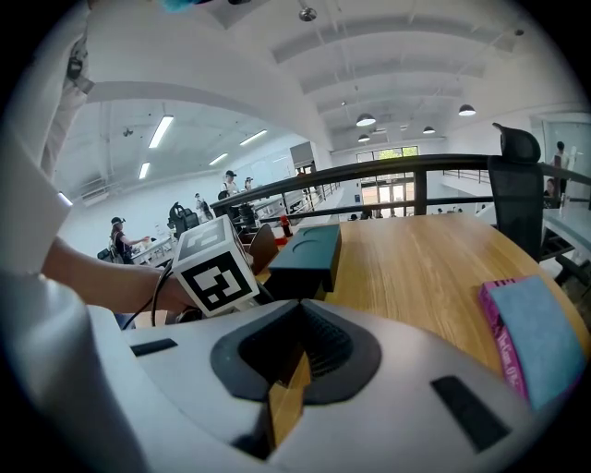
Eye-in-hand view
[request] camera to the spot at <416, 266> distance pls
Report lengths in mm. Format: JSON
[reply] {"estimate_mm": 281}
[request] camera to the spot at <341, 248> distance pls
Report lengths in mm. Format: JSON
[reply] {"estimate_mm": 452}
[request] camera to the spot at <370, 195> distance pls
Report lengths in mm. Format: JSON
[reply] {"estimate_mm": 6573}
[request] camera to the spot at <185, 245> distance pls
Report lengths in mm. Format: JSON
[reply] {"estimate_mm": 123}
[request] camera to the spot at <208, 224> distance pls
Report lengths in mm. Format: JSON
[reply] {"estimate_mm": 151}
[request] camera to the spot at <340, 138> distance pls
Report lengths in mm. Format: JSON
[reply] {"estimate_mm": 5788}
